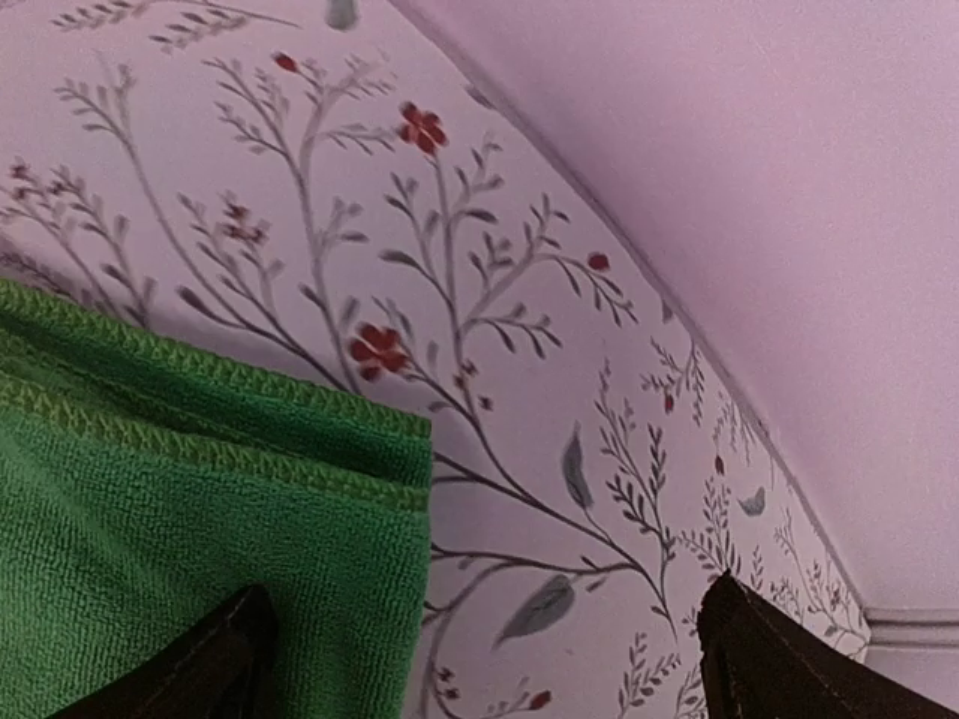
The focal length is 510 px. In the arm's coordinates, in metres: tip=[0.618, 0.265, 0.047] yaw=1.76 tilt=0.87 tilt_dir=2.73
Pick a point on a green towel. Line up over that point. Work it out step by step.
Green towel: at (174, 475)
Spot straight below the gripper: (436, 597)
Offset right in the image ≈ -0.059 m
Offset up in the image ≈ 0.028 m
Image right, in the arm's axes = (cos(yaw), sin(yaw)) = (cos(1.76), sin(1.76)) = (-0.188, 0.982)
Image up, in the arm's axes = (-sin(yaw), cos(yaw)) = (-0.982, -0.188)
Move = offset right · image right + offset up · image up = -0.059 · (-0.188, 0.982) + 0.028 · (-0.982, -0.188) = (-0.016, -0.063) m
New position = tip + move = (0.618, 0.265) + (-0.016, -0.063) = (0.602, 0.202) m
Distance to move = √((-0.016)² + (-0.063)²) = 0.065 m
Already lined up (within 0.02 m)? 0.065 ≥ 0.02, so no
